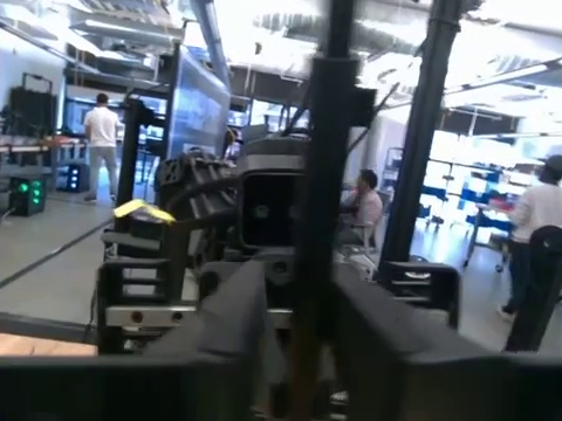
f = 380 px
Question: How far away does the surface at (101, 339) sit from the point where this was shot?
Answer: Close to 18.4 centimetres.

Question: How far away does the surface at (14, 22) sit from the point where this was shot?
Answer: Close to 443.6 centimetres.

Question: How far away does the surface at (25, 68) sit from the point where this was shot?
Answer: Close to 456.9 centimetres.

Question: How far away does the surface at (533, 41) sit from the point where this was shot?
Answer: Close to 407.7 centimetres.

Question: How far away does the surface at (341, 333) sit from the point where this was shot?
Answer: Close to 8.9 centimetres.

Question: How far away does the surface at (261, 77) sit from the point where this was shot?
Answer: Close to 494.5 centimetres.

